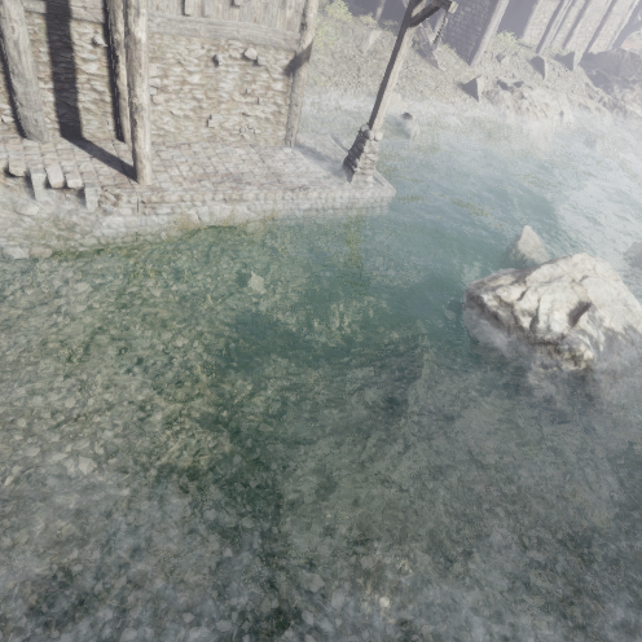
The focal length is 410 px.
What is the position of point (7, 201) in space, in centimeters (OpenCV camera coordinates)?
(-722, -273, 968)

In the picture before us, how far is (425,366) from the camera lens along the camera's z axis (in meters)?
9.92

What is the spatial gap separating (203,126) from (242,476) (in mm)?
10032

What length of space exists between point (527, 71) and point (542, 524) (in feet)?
87.3

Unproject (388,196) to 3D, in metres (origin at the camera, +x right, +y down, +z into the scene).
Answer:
(2.24, -4.08, 13.78)

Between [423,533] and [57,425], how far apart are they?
655 centimetres

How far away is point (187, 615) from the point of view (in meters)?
5.54

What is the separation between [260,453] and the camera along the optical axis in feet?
24.5

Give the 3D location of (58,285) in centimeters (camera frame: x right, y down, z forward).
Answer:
(-563, -75, 897)

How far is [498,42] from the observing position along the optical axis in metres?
27.0

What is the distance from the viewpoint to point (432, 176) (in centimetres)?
1656

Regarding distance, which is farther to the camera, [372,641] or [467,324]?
[467,324]

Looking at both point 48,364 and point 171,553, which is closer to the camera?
point 171,553

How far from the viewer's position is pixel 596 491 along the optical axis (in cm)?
845

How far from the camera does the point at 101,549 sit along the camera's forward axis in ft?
19.3

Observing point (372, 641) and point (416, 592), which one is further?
point (416, 592)

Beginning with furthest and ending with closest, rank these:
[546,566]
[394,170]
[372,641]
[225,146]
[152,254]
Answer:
1. [394,170]
2. [225,146]
3. [152,254]
4. [546,566]
5. [372,641]

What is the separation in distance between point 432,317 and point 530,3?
28136 millimetres

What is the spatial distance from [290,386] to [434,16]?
2346 cm

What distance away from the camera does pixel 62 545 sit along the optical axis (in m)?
5.83

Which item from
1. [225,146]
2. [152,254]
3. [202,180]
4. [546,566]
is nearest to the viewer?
[546,566]

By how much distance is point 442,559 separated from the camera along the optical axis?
267 inches

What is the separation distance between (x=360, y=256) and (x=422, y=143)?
8.59m
